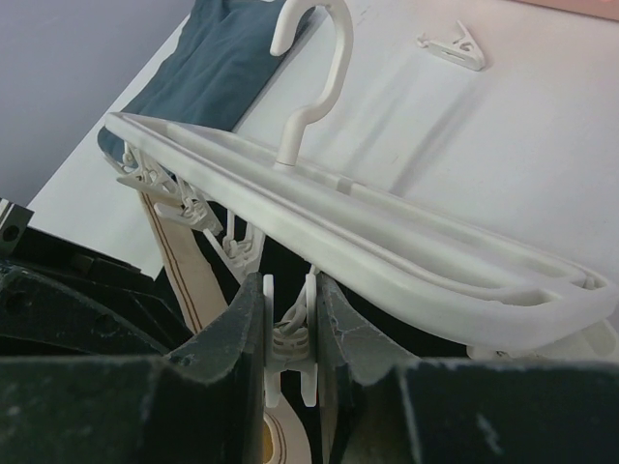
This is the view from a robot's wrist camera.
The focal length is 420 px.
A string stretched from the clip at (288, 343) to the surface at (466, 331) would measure 2.0 in.
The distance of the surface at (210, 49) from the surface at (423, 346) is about 16.0 in.
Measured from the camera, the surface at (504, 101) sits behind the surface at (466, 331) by 7.8 in.
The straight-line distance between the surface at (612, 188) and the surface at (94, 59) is 27.5 in.
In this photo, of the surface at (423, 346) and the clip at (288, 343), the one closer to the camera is the clip at (288, 343).
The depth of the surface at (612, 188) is 9.8 in.
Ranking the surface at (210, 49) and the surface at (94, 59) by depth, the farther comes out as the surface at (94, 59).
